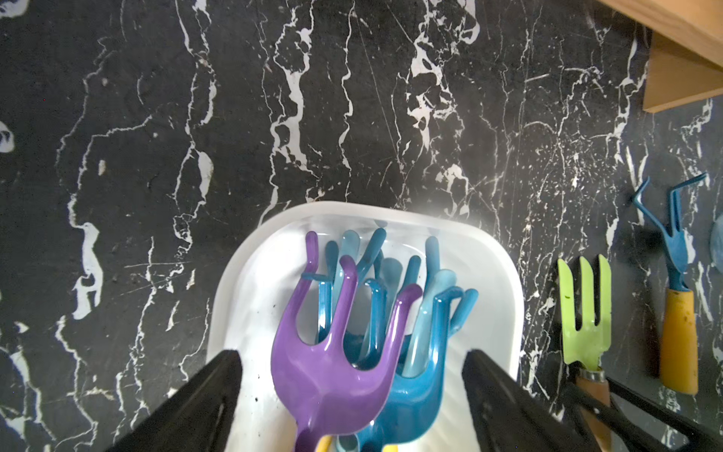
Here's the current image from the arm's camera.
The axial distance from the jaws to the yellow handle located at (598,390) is 0.08 m.
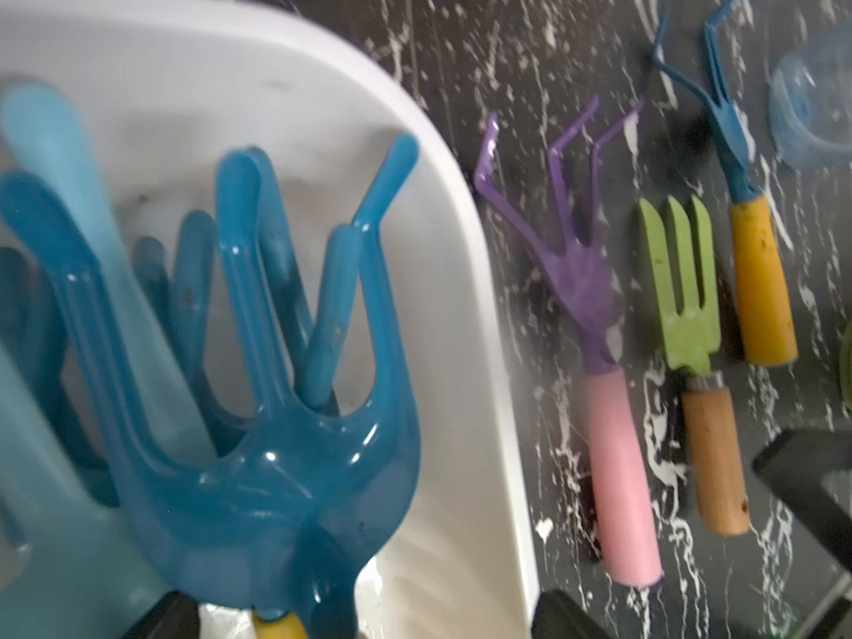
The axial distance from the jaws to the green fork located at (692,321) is 0.17 m.
